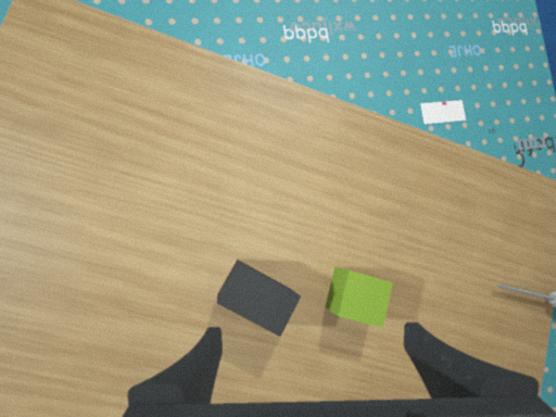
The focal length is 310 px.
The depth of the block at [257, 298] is 9.9 inches.
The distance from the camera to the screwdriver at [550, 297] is 13.3 inches.
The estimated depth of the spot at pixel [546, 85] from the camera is 14.8 inches.
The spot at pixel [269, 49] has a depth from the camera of 12.4 inches.
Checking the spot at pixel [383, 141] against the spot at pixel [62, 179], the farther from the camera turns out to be the spot at pixel [383, 141].
